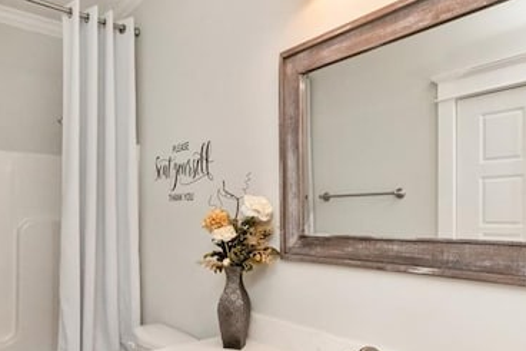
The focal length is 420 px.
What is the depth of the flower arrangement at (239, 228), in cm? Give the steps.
Endpoints: (221, 183), (221, 273)
Physical size ≈ 29.3 cm
Size in the image = 273 - 183 = 90 px
Distance = focal length × physical size / size in the image = 420 × 29.3 / 90 = 136.7 cm
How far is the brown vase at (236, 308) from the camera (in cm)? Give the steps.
Endpoints: (233, 266), (233, 349)
Physical size ≈ 26.9 cm
Size in the image = 349 - 266 = 83 px
Distance = focal length × physical size / size in the image = 420 × 26.9 / 83 = 136.1 cm
